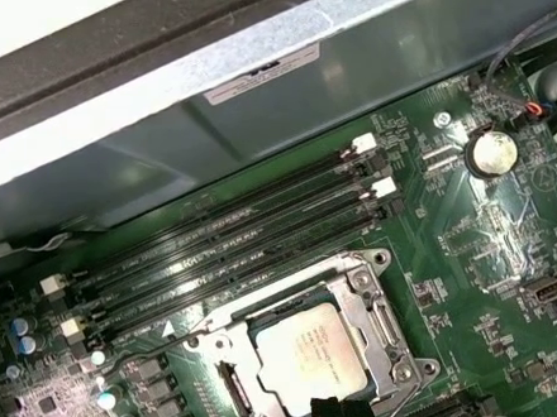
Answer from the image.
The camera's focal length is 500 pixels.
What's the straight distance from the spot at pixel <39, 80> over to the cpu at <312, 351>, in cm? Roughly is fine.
Approx. 17cm
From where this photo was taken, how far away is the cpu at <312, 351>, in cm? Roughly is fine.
Approx. 22cm
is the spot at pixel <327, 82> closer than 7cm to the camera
No
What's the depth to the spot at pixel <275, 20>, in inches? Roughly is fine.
Approx. 3in
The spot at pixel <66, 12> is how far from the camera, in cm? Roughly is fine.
Approx. 26cm
